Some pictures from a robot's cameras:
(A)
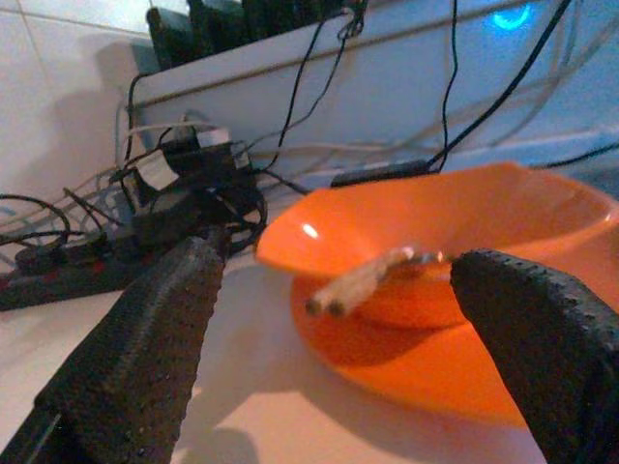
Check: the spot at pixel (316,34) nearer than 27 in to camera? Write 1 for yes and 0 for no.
1
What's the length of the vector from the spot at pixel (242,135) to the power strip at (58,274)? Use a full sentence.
Going straight from the spot at pixel (242,135) to the power strip at (58,274) covers 13.0 in.
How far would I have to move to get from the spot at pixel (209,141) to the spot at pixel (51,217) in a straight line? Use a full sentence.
The Euclidean distance from the spot at pixel (209,141) to the spot at pixel (51,217) measures 9.2 in.
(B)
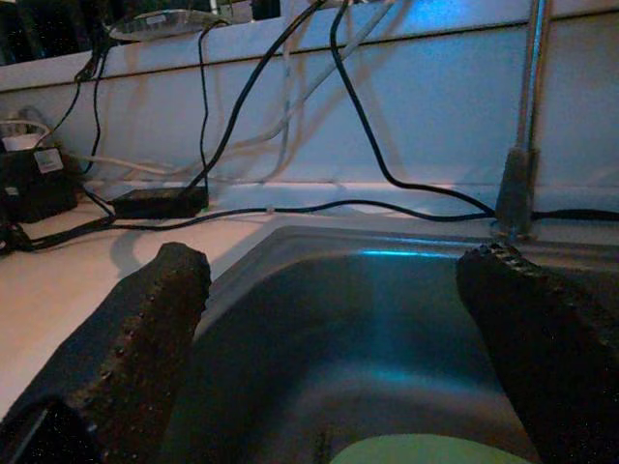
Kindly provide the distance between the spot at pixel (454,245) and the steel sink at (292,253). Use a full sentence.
The segment joining the spot at pixel (454,245) and the steel sink at (292,253) has a length of 6.4 in.
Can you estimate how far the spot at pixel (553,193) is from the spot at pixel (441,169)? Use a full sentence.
Measured point to point, the spot at pixel (441,169) and the spot at pixel (553,193) are 4.4 in apart.
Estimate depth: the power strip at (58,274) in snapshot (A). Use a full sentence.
Looking through the camera, the power strip at (58,274) in snapshot (A) is about 16.1 in away.
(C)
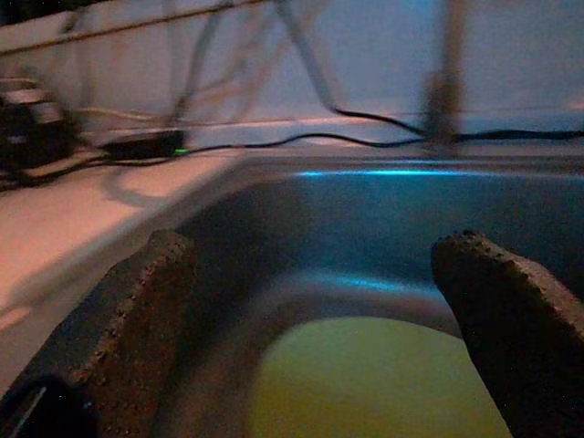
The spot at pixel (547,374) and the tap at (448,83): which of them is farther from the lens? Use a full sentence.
Between the spot at pixel (547,374) and the tap at (448,83), the greater distance from the camera belongs to the tap at (448,83).
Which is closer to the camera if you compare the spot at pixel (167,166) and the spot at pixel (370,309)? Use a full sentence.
Weighing the spot at pixel (167,166) against the spot at pixel (370,309) for camera distance, the nearer is the spot at pixel (370,309).
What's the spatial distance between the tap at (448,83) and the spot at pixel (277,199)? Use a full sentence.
The real-world distance between the tap at (448,83) and the spot at pixel (277,199) is approximately 8.6 in.
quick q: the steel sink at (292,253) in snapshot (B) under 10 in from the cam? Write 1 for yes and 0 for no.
0
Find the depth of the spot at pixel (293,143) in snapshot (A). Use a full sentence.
From where the picture was taken, the spot at pixel (293,143) in snapshot (A) is about 23.3 in away.
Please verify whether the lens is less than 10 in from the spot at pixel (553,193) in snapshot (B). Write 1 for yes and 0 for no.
0
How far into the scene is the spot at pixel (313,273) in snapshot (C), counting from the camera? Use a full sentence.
Judging by eye, the spot at pixel (313,273) in snapshot (C) is 17.6 in from the camera.
